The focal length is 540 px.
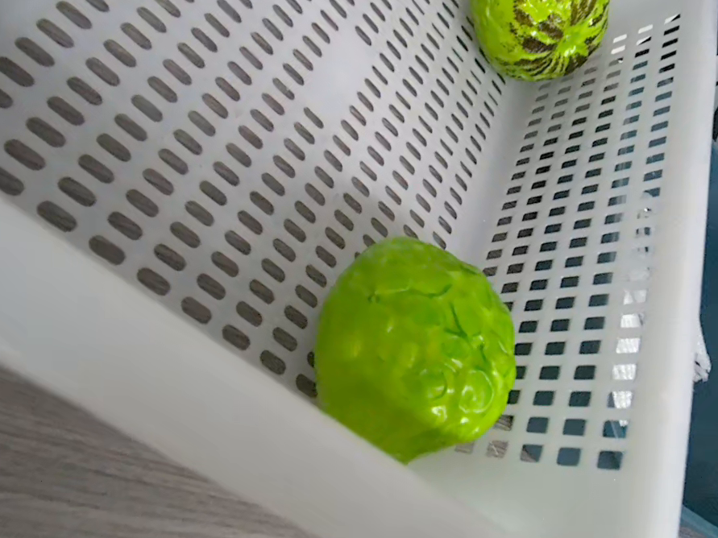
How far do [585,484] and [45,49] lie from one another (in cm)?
21.5

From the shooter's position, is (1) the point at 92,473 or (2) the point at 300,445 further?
(1) the point at 92,473

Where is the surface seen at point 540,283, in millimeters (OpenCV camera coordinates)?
(82, 7, 237)

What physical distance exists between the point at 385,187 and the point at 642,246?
0.375 feet

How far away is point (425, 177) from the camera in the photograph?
0.27m

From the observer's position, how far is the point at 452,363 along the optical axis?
16.1 centimetres

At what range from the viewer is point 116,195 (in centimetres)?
18.7

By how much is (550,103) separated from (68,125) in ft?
0.82

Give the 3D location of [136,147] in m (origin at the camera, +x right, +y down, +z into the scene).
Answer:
(-0.074, -0.037, 0.195)

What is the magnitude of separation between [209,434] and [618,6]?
34.5cm

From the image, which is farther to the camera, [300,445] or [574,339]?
[574,339]

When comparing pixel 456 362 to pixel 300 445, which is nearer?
pixel 300 445

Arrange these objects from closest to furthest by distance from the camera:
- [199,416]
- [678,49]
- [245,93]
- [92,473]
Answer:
1. [199,416]
2. [92,473]
3. [245,93]
4. [678,49]

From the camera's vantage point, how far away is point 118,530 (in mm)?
161

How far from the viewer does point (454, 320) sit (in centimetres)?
16.6

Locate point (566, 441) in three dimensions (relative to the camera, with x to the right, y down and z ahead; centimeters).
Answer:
(7.2, 5.6, 17.6)

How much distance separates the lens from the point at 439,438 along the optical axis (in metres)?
0.17

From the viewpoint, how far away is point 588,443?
172 millimetres

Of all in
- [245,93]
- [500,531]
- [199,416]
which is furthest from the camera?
[245,93]

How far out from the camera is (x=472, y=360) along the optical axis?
0.16 meters

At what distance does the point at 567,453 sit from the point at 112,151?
0.592 ft

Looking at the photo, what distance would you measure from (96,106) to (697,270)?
0.22 metres

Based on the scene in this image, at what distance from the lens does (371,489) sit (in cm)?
9.4
